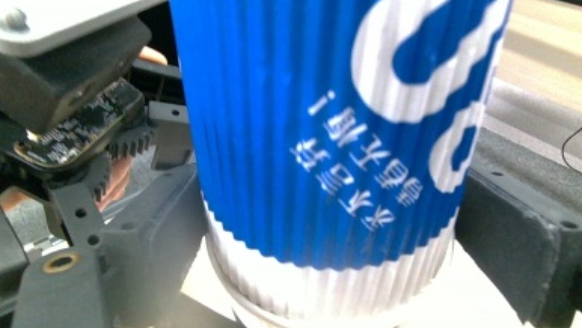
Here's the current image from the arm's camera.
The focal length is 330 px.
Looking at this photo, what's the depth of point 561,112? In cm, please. About 149.1 centimetres
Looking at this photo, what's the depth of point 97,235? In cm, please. About 10.4 centimetres
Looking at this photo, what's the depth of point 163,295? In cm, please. About 6.8 centimetres
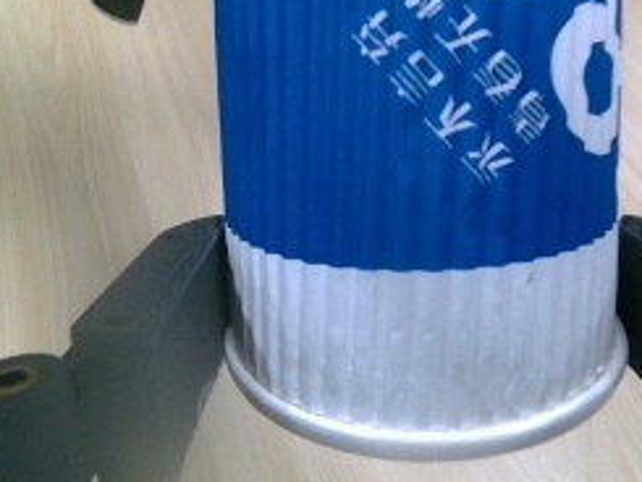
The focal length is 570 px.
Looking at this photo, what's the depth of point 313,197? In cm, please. About 7.0 centimetres
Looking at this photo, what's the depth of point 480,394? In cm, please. About 7.2 centimetres
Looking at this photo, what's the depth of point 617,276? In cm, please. About 8.1 centimetres
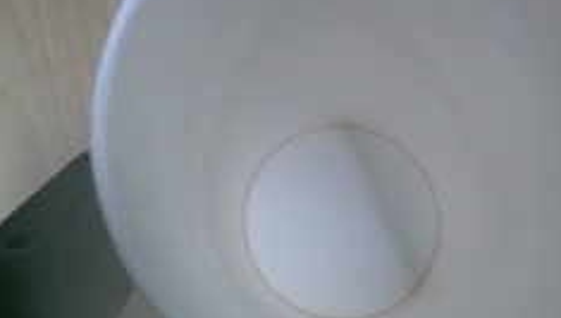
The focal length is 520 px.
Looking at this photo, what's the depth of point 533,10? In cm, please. About 7.9 centimetres
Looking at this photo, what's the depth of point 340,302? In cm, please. About 14.8 centimetres
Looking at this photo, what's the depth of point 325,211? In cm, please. About 15.6 centimetres
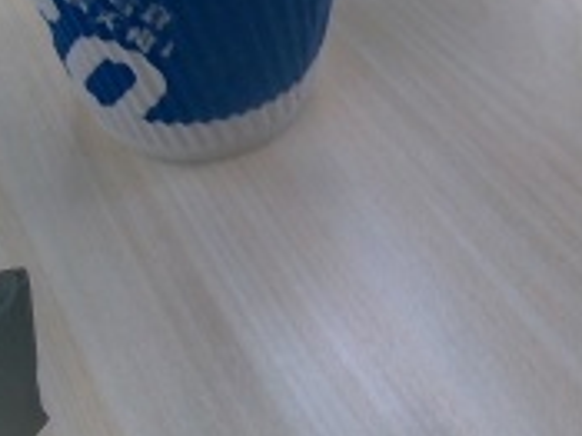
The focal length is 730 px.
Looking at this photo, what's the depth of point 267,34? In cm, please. About 13.8 centimetres
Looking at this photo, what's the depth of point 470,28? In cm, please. About 19.3 centimetres
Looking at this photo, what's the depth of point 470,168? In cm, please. About 16.9 centimetres
